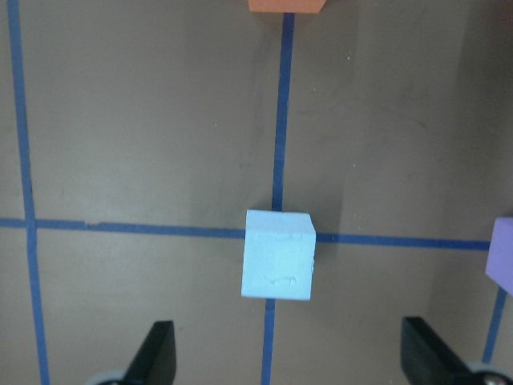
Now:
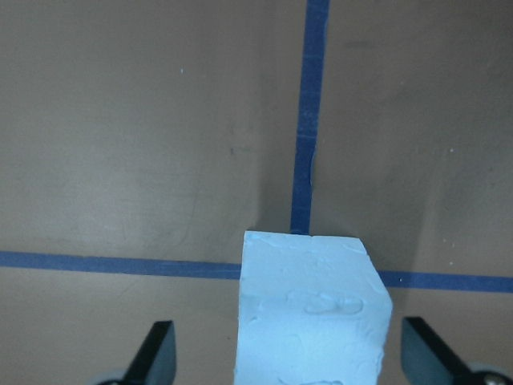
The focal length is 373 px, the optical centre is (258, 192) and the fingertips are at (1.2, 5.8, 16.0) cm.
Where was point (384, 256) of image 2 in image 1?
[323, 224]
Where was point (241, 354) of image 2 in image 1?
[246, 262]
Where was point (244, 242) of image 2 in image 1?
[246, 214]
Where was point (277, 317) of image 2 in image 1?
[263, 241]
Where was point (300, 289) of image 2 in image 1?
[274, 231]
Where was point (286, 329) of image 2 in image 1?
[268, 248]
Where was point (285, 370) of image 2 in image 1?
[267, 271]
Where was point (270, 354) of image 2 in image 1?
[260, 262]
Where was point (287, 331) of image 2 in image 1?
[268, 249]
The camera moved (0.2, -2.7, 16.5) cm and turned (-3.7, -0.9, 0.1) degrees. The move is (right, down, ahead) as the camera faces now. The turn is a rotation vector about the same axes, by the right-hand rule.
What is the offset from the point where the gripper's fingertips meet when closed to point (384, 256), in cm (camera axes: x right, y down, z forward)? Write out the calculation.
Match in image 1: (323, 224)
Lens distortion: small
Corrected for the turn = (323, 224) rotated by (3.7, 0.9, -0.1) degrees = (329, 200)
Disparity in y = 200 - 256 = -56 px
Pixels from centre = 200 - 192 = 8 px
Depth = (focal length × move down - pixels from centre × move ahead) / disparity = (373 × (-2.7) - 8 × 16.5) / (-56) = (-1007.1 - 132) / (-56) = -1139.1 / (-56) = 20.3 cm
Right of the camera = (x - centre x) × depth / focal length = (384 - 258) × 20.3 / 373 = 6.9 cm
Down from the camera = (y - centre y) × depth / focal length = (256 - 192) × 20.3 / 373 = 3.5 cm
Offset = (right, down, depth) - fingertips = (6.9, 3.5, 20.3) - (1.2, 5.8, 16.0) = (5.7, -2.3, 4.3) cm
Is that point where the fingertips would close? no
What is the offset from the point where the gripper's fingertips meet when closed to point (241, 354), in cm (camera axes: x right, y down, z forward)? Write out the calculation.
Match in image 1: (246, 262)
Lens distortion: small
Corrected for the turn = (246, 262) rotated by (3.7, 0.9, -0.1) degrees = (252, 237)
Disparity in y = 237 - 354 = -117 px
Pixels from centre = 237 - 192 = 45 px
Depth = (focal length × move down - pixels from centre × move ahead) / disparity = (373 × (-2.7) - 45 × 16.5) / (-117) = (-1007.1 - 742.5) / (-117) = -1749.6 / (-117) = 15.0 cm
Right of the camera = (x - centre x) × depth / focal length = (241 - 258) × 15.0 / 373 = -0.7 cm
Down from the camera = (y - centre y) × depth / focal length = (354 - 192) × 15.0 / 373 = 6.5 cm
Offset = (right, down, depth) - fingertips = (-0.7, 6.5, 15.0) - (1.2, 5.8, 16.0) = (-1.9, 0.7, -1.0) cm
Is that point where the fingertips would close? yes
